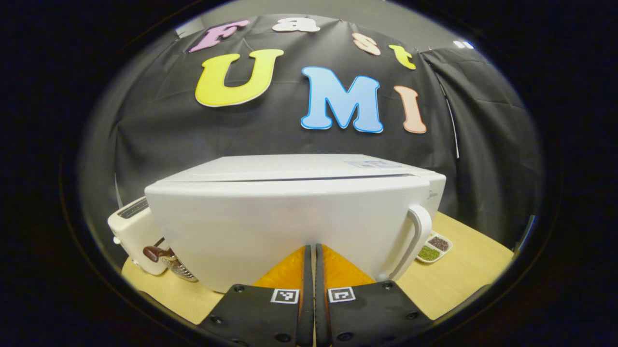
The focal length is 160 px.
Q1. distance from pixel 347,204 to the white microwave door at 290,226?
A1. Estimated: 6.0 cm.

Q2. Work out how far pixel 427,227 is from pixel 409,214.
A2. It's about 3.2 cm.

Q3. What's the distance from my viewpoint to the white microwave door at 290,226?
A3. The camera is 14.1 cm from the white microwave door at 290,226.

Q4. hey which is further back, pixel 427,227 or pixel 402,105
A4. Looks like pixel 402,105.

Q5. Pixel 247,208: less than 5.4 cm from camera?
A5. No

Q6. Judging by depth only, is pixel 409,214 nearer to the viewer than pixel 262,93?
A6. Yes

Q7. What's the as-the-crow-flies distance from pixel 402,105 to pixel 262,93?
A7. Roughly 65.1 cm.

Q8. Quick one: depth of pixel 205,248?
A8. Roughly 13.5 cm.

